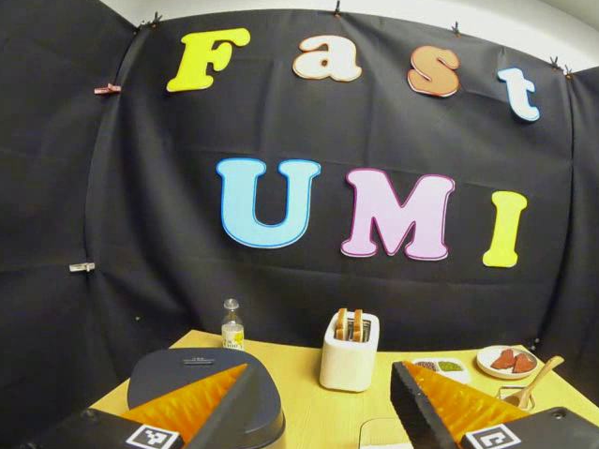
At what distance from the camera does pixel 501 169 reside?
0.821 meters

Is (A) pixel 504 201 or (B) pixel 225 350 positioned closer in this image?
(B) pixel 225 350

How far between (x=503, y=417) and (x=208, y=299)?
0.944 m

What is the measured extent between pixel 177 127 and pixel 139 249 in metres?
0.489

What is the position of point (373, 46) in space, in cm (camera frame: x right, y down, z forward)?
(24.9, -73.5, 88.0)

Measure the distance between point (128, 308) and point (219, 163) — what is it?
0.663 meters

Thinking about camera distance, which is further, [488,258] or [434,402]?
[488,258]

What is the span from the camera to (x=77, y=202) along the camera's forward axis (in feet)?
2.739

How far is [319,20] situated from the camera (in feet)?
2.953

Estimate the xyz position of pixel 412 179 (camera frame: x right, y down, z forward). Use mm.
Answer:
(353, -163, 881)

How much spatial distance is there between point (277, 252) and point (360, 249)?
25.4 cm

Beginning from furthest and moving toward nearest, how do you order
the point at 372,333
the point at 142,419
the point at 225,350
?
the point at 372,333, the point at 225,350, the point at 142,419

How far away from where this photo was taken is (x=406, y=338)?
2.857ft

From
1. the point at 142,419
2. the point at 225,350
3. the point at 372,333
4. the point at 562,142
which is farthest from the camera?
the point at 562,142

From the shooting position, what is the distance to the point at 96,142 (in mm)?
892

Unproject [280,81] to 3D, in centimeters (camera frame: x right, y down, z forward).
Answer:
(-7.3, -55.1, 90.8)

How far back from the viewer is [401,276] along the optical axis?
87.8cm

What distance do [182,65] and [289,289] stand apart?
100.6 centimetres

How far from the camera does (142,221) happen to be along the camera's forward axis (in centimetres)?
92.6

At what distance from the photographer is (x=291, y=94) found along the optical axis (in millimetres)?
907

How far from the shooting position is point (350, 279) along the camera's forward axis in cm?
89.0

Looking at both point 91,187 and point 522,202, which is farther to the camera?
point 91,187

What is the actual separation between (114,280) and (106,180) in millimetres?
407
